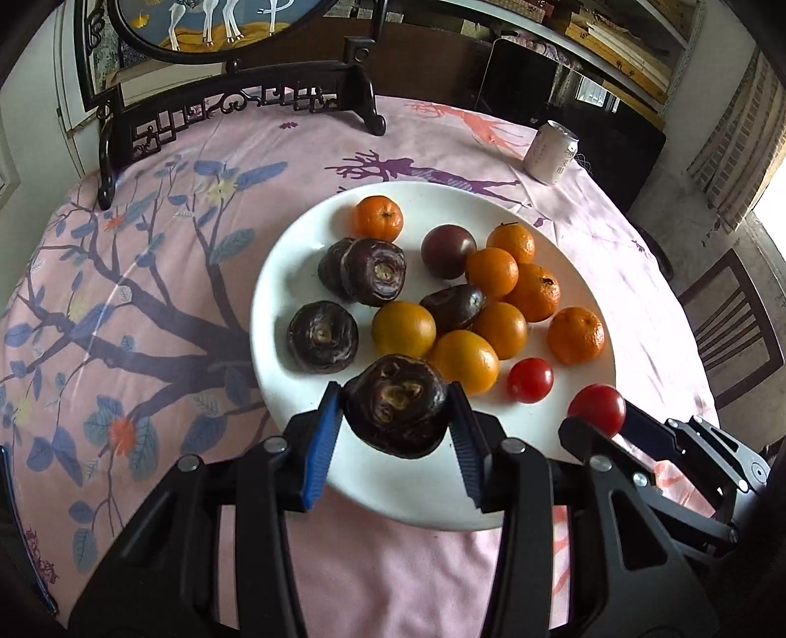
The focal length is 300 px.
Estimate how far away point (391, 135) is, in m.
0.368
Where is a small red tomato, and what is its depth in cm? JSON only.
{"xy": [529, 379], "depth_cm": 16.7}
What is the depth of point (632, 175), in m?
1.014
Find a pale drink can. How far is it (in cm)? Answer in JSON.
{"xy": [551, 153], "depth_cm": 34.2}
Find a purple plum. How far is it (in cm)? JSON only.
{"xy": [448, 250], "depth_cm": 20.1}
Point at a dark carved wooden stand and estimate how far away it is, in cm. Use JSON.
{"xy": [236, 105], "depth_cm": 29.2}
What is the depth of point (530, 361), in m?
0.173
